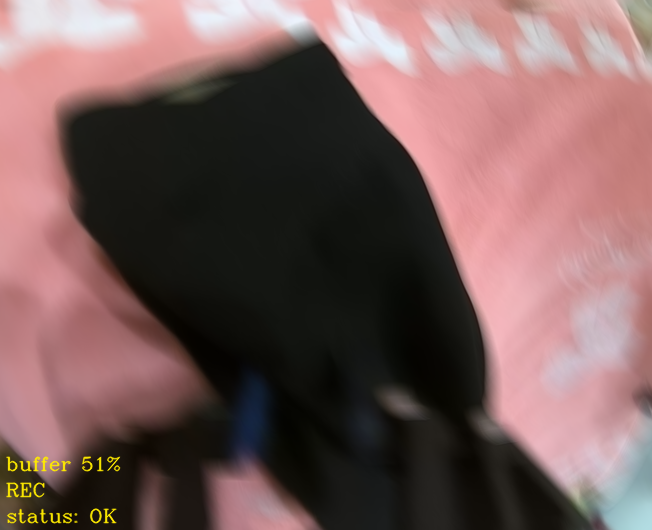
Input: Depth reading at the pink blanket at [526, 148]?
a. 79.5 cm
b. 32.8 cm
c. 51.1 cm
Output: b
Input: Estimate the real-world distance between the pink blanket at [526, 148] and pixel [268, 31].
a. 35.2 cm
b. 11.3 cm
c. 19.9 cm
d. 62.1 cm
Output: a
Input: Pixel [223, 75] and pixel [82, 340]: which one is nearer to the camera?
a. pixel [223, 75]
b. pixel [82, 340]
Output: b
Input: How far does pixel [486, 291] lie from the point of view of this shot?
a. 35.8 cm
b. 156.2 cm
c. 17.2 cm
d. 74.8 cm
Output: a
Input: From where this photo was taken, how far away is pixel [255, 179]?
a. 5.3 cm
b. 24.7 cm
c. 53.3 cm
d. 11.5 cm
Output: d
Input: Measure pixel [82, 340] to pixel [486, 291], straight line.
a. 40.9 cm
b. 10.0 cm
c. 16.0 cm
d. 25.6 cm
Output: a
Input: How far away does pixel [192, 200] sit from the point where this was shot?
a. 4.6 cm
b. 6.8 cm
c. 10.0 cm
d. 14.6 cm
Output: c
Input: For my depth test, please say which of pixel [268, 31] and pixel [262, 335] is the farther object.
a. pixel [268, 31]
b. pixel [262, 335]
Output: a
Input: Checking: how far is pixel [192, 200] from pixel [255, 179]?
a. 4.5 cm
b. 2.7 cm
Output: b
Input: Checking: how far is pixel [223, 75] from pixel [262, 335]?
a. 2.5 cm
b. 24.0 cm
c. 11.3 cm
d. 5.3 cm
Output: c
